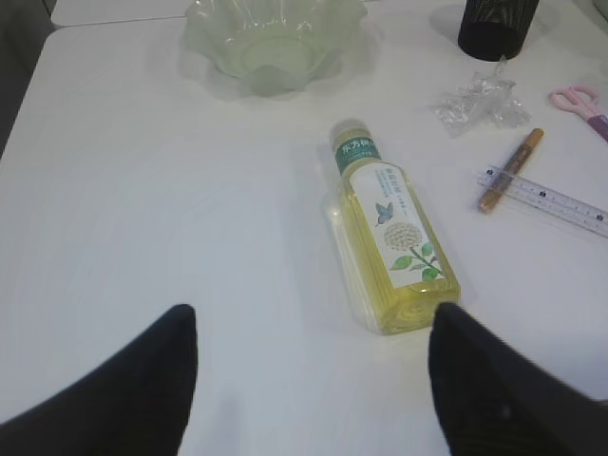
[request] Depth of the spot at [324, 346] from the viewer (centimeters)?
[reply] It's 36.1 cm away.
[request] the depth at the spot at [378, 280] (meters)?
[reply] 0.337 m.
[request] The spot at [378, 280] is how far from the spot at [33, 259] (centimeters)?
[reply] Somewhere around 30.4 cm.
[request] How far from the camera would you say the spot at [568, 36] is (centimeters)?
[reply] That's 61.5 cm.
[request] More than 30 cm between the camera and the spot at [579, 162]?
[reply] yes
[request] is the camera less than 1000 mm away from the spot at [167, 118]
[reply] yes
